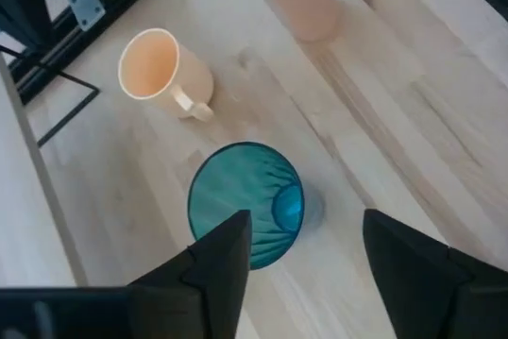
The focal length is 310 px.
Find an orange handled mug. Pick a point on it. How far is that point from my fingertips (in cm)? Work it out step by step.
Where the fingertips would meet: at (309, 225), depth ~ 11.0 cm
Orange handled mug: at (180, 94), depth ~ 34.3 cm
Forward = object depth - fingertip depth = 34.3 - 11.0 = 23.3 cm
Right of the fingertips ~ -12.3 cm
Down from the fingertips ~ -10.6 cm
Total distance = sqrt(forward**2 + right**2 + down**2) = sqrt(23.3**2 + (-12.3)**2 + (-10.6)**2) = 28.4 cm
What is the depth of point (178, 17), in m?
0.46
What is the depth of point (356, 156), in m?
0.35
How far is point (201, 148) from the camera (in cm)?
41.6
